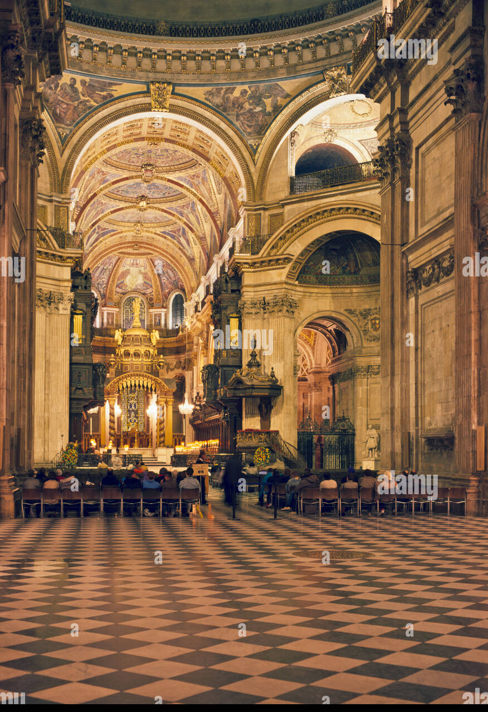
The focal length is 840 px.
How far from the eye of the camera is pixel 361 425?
35.9 meters

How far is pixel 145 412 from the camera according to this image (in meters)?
59.4

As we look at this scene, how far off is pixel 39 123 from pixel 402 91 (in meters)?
8.96

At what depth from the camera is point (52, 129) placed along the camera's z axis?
34.4 metres

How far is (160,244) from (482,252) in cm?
4267

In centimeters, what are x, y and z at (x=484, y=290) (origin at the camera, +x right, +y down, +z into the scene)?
(465, -126, 1629)

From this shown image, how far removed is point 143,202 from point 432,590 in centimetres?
4371

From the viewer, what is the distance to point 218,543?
1272 centimetres

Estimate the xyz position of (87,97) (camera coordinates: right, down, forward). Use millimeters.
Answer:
(-6554, -10817, 35317)

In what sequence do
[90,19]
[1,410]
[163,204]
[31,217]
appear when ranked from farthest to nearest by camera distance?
1. [163,204]
2. [90,19]
3. [31,217]
4. [1,410]

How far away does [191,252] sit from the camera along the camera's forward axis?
54.6m

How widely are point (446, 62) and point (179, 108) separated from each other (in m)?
20.1

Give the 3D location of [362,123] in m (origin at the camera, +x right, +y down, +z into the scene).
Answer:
(5.22, -10.21, 37.10)

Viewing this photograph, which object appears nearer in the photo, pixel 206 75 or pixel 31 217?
pixel 31 217

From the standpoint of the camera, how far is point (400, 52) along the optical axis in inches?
820

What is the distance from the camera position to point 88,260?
56072 millimetres

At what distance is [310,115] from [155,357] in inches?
1050

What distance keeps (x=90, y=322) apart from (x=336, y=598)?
3090cm

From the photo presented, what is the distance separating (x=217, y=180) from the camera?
42893 mm

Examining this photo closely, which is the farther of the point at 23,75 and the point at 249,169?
the point at 249,169

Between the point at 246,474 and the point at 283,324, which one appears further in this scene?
the point at 283,324

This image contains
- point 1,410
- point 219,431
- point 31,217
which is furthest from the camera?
point 219,431

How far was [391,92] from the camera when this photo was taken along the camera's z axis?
2165 cm
